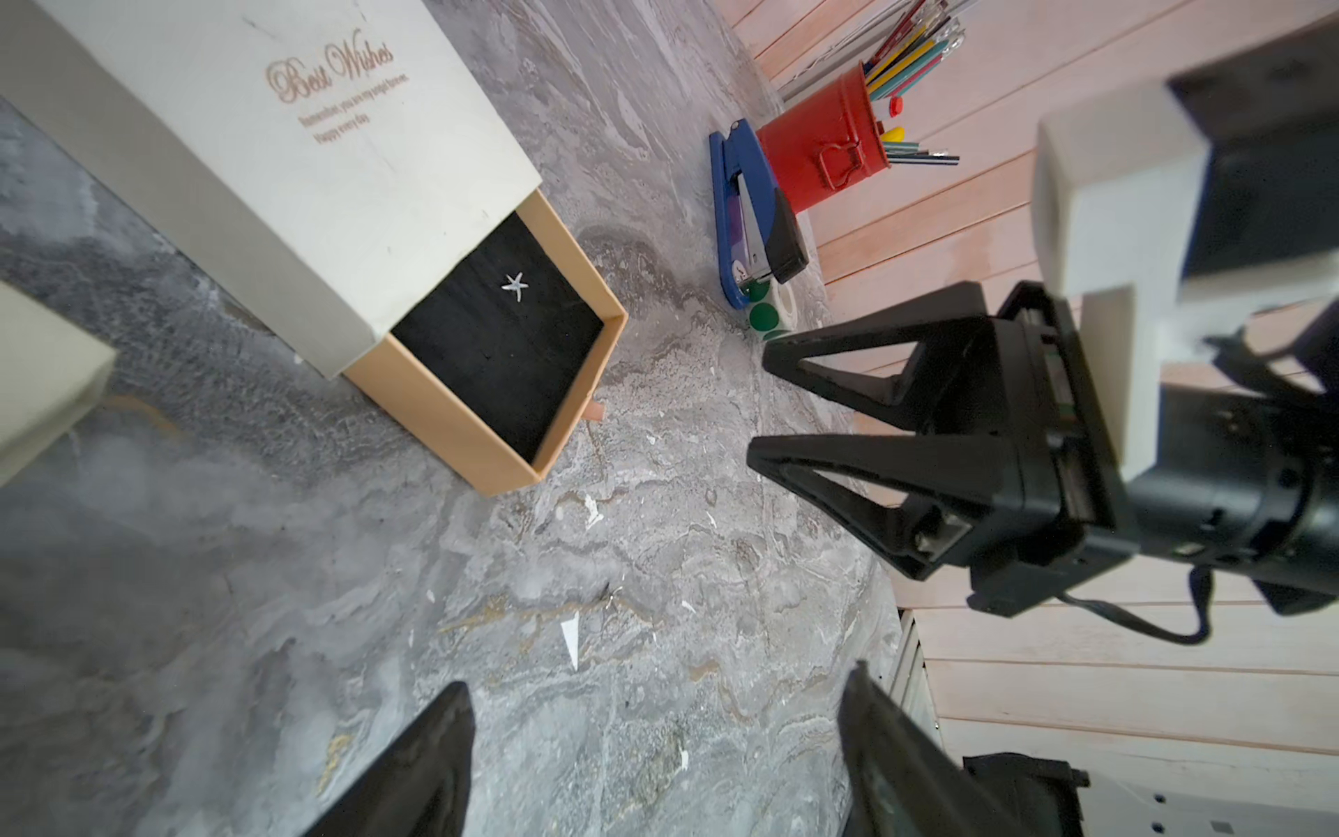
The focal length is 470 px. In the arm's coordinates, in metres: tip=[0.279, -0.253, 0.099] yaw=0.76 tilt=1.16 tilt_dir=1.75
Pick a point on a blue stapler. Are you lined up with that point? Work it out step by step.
Blue stapler: at (754, 210)
Going straight down, the gripper lands at: (439, 677)
Error right in the image ~ 0.179 m
Error up in the image ~ 0.303 m
Image right, in the arm's axes = (cos(yaw), sin(yaw)) = (cos(0.76), sin(0.76)) = (0.725, 0.689)
Image up, in the arm's axes = (-sin(yaw), cos(yaw)) = (-0.689, 0.725)
Move = error right * image right + error up * image up = 0.179 * (0.725, 0.689) + 0.303 * (-0.689, 0.725) = (-0.079, 0.343) m
New position = tip + move = (0.279, -0.253) + (-0.079, 0.343) = (0.200, 0.090) m
Length of the move = sqrt((-0.079)**2 + 0.343**2) = 0.352 m
Lined up (within 0.02 m)? 0.352 >= 0.02, so no
